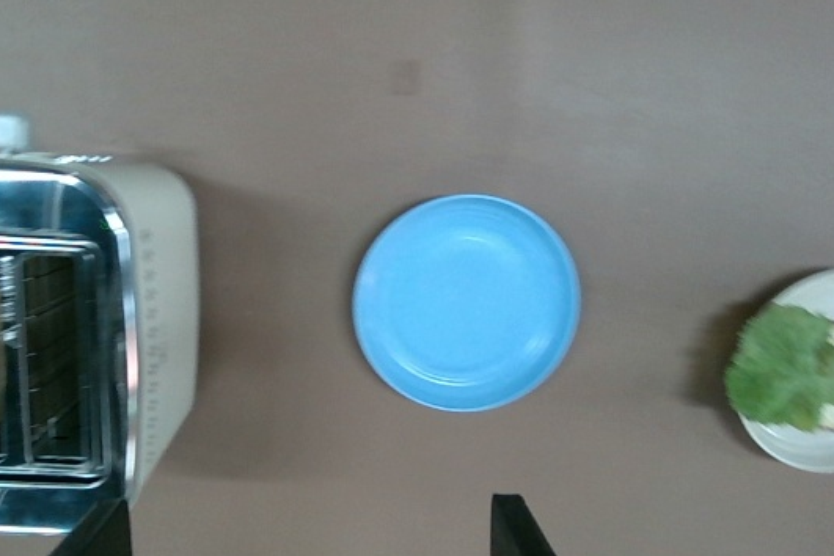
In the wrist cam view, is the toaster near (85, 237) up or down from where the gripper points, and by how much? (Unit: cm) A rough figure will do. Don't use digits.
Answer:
seven centimetres up
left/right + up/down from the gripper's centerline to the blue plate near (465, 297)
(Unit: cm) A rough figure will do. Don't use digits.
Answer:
eleven centimetres to the right and one centimetre up
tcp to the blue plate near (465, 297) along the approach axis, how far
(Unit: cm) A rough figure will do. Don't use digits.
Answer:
thirty-nine centimetres
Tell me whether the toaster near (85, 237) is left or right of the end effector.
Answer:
left
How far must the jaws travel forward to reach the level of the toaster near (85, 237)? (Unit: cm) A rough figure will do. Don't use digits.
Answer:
twenty-one centimetres
